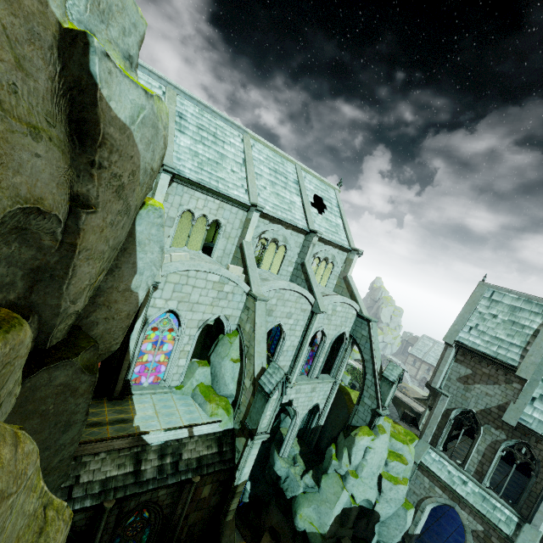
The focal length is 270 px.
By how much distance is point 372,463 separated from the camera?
19.8 m

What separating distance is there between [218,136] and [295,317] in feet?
46.0

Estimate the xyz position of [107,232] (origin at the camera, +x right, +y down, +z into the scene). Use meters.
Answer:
(-3.87, -0.93, 6.39)

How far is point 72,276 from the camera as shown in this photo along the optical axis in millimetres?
5859

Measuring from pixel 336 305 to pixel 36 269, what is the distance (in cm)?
1914

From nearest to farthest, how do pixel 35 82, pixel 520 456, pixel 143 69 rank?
pixel 35 82 → pixel 143 69 → pixel 520 456

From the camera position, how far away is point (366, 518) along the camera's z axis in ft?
65.6

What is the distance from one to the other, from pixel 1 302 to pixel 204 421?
1126 centimetres

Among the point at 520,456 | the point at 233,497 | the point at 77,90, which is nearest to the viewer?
the point at 77,90

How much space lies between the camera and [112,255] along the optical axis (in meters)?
7.29

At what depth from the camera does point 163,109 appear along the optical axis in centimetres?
689

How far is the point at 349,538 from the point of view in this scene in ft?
64.1

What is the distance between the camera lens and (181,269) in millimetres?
13492

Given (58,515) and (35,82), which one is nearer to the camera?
(58,515)

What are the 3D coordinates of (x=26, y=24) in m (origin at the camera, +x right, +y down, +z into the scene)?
(-3.77, -3.81, 4.18)

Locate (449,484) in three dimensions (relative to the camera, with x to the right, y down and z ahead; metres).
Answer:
(13.19, 15.83, 20.14)

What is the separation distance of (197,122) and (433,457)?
30.7 meters

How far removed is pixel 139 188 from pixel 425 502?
28763mm

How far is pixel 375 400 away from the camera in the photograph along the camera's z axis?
68.2 feet

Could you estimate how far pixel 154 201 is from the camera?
8.76m

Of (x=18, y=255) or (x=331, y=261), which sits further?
(x=331, y=261)

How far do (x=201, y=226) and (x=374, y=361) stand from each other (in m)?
19.8

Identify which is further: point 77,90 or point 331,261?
point 331,261
